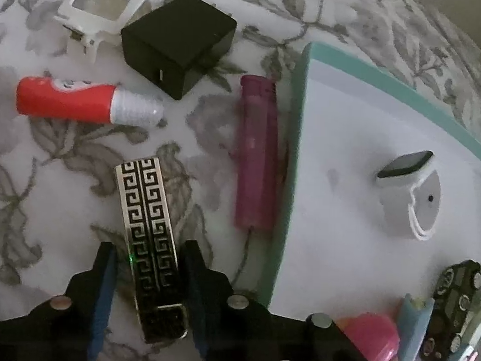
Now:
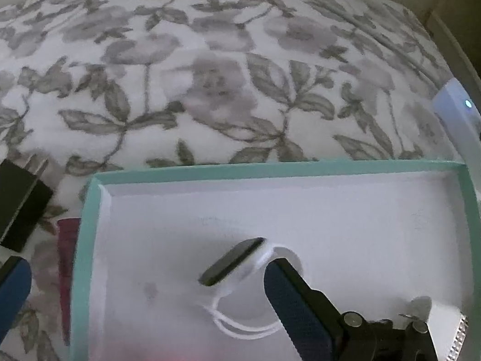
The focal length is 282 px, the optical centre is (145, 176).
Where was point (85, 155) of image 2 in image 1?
[264, 30]
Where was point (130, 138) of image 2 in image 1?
[314, 33]
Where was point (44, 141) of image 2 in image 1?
[219, 1]
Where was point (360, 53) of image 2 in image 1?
[455, 65]
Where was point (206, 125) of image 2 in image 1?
[367, 55]
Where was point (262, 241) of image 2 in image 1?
[432, 152]
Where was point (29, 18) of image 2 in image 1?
out of view
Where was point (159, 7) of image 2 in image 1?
out of view
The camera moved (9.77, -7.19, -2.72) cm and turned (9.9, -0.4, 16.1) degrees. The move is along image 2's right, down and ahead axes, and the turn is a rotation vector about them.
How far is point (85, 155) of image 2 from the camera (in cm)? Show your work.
Match in image 1: (264, 30)
Lens distortion: too large to triangulate
Depth ≈ 19.8 cm
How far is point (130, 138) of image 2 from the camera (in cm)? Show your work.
Match in image 1: (314, 33)
Lens distortion: too large to triangulate
Depth ≈ 19.5 cm
